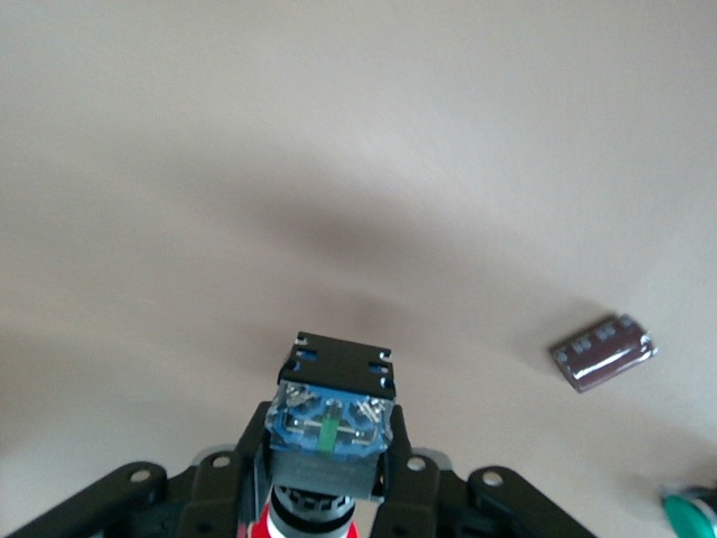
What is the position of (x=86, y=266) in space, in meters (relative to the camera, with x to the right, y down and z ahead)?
(-0.187, -0.003, 0.293)

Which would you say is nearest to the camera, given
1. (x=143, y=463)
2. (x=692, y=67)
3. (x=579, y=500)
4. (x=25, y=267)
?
(x=143, y=463)

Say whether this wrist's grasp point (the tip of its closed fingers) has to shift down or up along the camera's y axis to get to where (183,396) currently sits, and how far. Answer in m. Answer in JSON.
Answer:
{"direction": "down", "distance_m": 0.030}

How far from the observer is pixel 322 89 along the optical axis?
26.4 centimetres

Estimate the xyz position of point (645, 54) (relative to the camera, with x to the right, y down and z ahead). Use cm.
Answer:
(16.8, -12.8, 25.3)

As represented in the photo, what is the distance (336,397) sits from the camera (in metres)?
0.130

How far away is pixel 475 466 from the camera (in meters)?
0.312

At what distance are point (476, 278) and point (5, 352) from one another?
13.23 inches

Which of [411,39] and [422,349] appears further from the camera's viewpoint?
[422,349]

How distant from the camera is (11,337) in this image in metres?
0.306

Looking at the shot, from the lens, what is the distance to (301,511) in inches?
5.62

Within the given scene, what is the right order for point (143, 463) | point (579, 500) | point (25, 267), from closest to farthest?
point (143, 463) → point (25, 267) → point (579, 500)

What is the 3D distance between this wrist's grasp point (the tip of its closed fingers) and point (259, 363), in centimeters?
15.1

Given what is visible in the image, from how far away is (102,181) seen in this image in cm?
28.1

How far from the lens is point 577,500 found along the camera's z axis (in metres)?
0.315

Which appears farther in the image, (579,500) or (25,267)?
(579,500)

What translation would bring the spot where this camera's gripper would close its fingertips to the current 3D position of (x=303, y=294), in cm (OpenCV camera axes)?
(-2.8, -4.4, 12.7)

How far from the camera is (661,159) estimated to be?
0.265 metres

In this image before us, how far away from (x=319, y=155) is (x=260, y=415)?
175mm

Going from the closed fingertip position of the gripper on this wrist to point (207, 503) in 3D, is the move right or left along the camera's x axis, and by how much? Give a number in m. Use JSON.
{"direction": "left", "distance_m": 0.024}

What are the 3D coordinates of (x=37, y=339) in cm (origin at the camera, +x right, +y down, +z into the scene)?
(-23.0, 4.9, 30.5)

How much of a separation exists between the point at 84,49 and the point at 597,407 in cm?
40.9

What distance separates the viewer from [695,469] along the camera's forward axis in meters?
0.306

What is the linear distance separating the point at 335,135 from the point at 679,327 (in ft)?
0.849

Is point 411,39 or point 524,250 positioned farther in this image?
point 524,250

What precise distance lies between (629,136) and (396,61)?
14.9cm

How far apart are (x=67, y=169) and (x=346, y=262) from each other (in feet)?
0.629
